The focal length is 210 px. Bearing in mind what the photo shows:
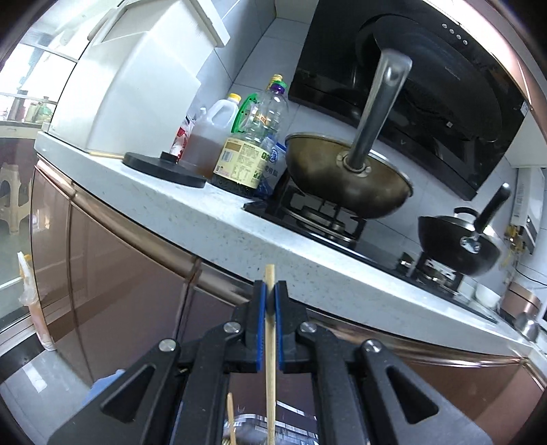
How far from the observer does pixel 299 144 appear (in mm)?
384

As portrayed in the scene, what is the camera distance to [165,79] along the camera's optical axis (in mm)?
269

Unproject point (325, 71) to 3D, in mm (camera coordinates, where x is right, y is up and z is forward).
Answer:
(177, 512, 519)

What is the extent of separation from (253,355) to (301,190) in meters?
0.440

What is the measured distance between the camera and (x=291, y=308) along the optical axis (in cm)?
9.6

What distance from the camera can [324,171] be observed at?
372 mm

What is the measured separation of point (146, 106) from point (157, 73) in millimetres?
63

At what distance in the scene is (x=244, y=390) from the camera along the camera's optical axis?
0.222m

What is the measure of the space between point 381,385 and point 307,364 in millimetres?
29

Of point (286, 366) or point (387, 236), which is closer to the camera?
point (286, 366)

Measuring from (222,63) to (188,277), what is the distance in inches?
27.34

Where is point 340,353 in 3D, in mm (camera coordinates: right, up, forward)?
(24, -42, 61)

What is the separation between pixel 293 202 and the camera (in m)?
0.554

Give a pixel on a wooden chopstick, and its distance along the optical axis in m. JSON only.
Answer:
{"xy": [270, 377], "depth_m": 0.109}

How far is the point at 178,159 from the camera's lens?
0.477 metres

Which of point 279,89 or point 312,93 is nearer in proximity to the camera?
point 279,89

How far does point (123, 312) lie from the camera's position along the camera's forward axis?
233 millimetres

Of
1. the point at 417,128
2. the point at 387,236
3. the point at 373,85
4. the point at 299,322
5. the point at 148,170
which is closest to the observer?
the point at 299,322
